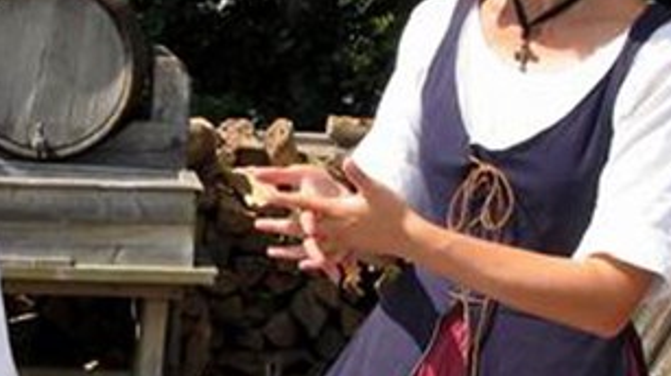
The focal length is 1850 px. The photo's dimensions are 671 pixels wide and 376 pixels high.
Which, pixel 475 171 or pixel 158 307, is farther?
pixel 158 307

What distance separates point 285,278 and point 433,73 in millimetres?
4971

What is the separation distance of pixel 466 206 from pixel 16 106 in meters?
4.08

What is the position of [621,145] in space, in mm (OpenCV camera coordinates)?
(294, -44, 1934)

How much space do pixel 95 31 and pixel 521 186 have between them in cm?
408

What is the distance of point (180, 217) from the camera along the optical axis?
5843mm

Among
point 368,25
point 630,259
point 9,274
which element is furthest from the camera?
point 368,25

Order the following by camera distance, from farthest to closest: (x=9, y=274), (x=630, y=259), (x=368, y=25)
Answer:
(x=368, y=25), (x=9, y=274), (x=630, y=259)

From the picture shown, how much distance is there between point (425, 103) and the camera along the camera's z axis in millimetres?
2121

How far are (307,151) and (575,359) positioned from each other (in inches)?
209

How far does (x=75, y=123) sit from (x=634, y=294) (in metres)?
4.21

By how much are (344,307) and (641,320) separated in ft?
6.19

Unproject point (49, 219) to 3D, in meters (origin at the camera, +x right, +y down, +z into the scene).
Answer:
(-0.91, 0.10, 5.84)

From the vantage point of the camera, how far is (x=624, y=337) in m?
2.05

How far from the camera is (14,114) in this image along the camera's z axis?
19.5 ft

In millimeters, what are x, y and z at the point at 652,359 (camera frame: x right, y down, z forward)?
(922, 501, 5474)

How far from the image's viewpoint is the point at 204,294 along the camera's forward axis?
695cm

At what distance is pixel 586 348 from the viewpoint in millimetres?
2022

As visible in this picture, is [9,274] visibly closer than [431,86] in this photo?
No

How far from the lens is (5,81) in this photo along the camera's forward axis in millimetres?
5955

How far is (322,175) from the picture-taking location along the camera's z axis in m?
1.94

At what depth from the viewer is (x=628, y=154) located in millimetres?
1925
